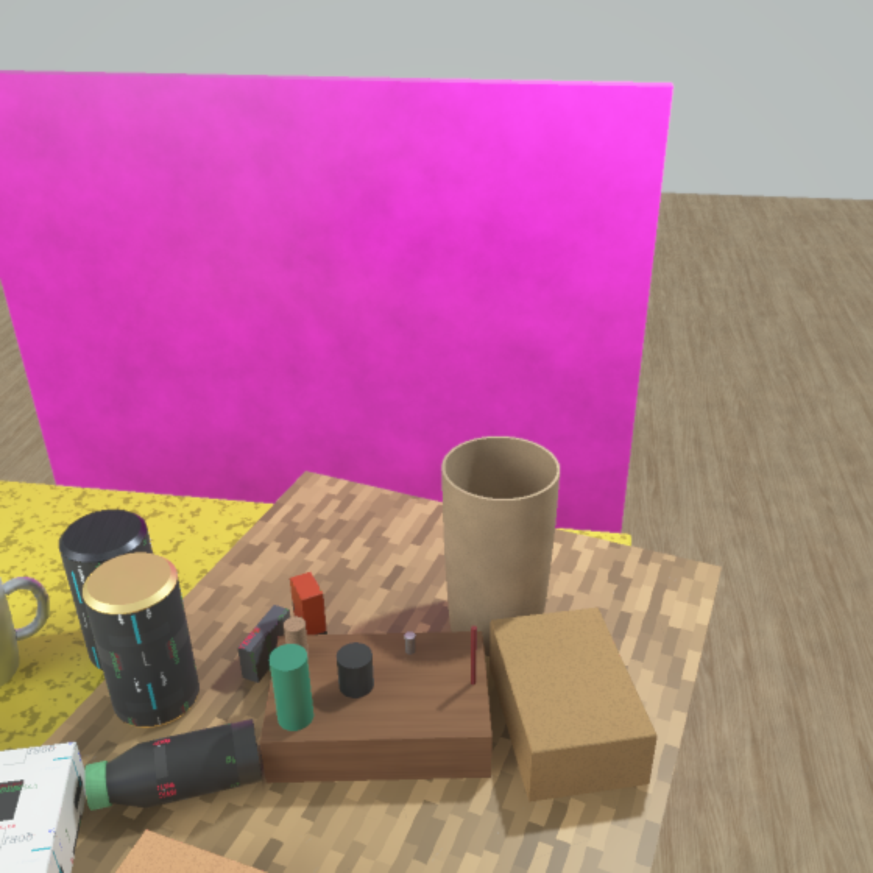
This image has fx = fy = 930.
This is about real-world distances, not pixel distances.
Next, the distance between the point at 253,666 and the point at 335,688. 8.9 cm.
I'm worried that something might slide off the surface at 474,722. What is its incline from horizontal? 0 deg.
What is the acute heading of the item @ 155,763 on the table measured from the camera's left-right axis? 16 deg.
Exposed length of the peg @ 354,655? 3.0 cm.
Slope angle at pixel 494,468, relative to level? 89 deg.
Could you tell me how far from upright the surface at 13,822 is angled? 90 deg.
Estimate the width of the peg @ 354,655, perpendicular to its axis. 2.6 cm.
